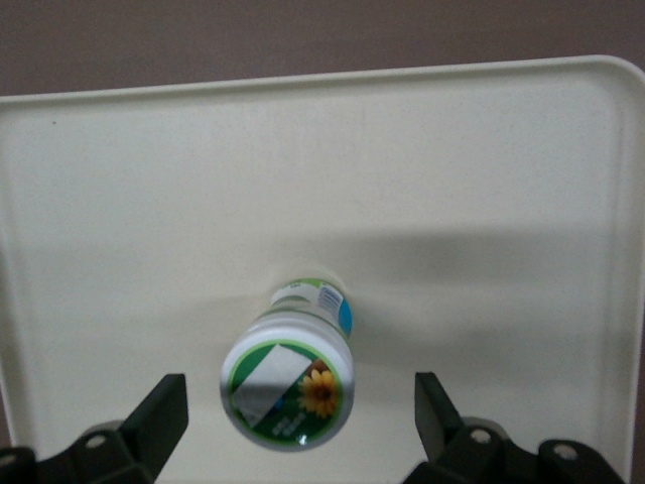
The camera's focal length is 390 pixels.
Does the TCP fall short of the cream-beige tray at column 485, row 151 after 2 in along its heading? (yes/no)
Yes
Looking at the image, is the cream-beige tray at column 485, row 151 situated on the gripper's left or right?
Right
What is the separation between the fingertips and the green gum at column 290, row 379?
Roughly 0.6 cm
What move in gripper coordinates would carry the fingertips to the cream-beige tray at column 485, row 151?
9.7 cm to the right / 9.5 cm up / 7.2 cm forward
